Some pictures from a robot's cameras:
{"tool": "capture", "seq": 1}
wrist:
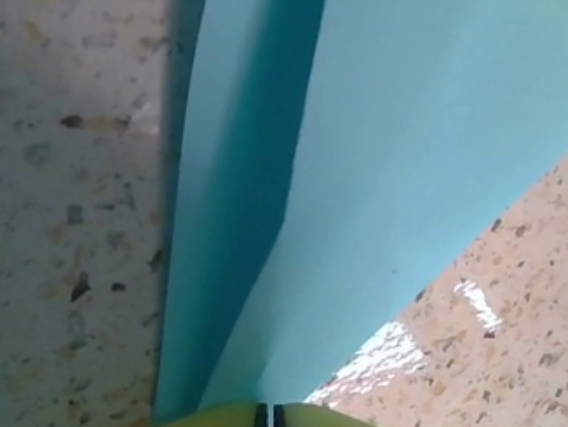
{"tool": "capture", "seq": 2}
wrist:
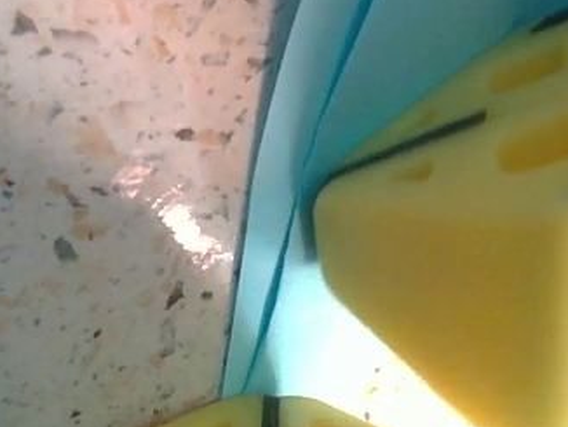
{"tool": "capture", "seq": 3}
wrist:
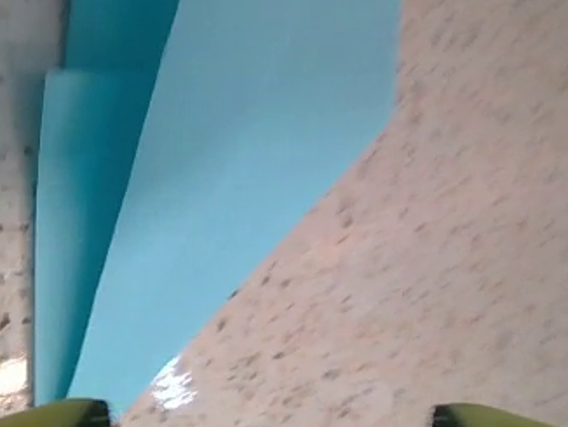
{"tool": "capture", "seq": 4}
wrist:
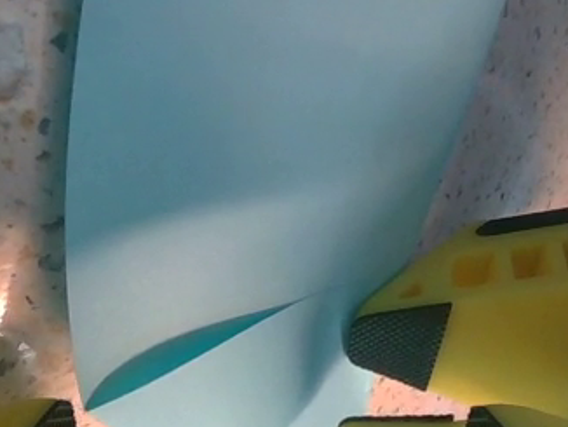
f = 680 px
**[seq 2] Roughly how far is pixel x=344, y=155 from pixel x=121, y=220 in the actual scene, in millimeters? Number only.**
31

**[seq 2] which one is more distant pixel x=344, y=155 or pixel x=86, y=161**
pixel x=344, y=155

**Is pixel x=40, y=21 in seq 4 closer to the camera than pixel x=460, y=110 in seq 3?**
Yes

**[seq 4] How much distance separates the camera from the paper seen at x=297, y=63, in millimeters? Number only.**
111

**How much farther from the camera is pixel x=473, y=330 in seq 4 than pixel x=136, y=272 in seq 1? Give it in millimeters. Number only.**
68

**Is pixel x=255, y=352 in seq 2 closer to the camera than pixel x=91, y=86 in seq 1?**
No

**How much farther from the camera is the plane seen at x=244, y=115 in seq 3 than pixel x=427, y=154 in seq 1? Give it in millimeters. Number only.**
67

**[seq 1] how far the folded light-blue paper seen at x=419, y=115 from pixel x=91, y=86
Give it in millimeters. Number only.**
44

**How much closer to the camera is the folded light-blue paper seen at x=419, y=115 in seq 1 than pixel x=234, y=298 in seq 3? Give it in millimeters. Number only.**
80

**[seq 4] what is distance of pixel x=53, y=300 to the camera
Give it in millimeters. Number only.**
93

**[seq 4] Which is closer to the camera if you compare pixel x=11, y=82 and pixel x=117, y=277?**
pixel x=11, y=82

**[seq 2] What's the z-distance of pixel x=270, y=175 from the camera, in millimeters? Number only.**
81

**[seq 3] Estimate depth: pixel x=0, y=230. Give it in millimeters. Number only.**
133

